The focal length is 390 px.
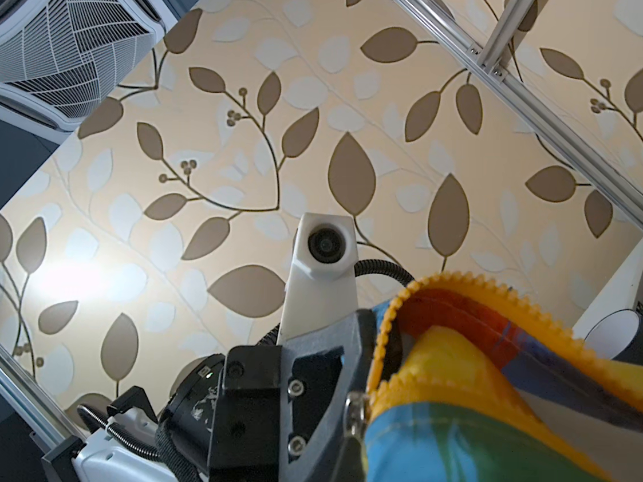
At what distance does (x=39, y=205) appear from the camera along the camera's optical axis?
0.828 m

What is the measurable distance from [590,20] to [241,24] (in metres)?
0.637

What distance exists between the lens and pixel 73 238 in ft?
2.675

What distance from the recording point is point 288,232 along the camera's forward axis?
767mm

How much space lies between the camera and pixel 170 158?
806mm

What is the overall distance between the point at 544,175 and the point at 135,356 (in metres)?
0.860

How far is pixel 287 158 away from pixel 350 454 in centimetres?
72.5

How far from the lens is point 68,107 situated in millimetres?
2215

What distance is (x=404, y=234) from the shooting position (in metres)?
0.739

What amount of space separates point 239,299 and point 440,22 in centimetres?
64.5

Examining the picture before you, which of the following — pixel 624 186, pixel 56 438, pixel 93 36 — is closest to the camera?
pixel 624 186

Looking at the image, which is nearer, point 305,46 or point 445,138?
point 445,138

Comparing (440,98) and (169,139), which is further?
(169,139)

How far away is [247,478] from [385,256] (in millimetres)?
581

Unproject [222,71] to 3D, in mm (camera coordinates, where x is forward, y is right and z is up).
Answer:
(808, -195, 324)

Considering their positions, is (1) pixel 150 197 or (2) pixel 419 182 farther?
(1) pixel 150 197

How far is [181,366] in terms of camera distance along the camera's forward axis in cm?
77.0

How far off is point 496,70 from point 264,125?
0.468 metres

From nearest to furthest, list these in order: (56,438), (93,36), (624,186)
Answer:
(624,186), (56,438), (93,36)

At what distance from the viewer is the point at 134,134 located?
818 mm

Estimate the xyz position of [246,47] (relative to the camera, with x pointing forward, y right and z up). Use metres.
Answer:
(0.806, -0.148, 0.371)

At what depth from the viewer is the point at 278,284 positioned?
761mm

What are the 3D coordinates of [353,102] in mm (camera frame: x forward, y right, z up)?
(772, 69, 263)
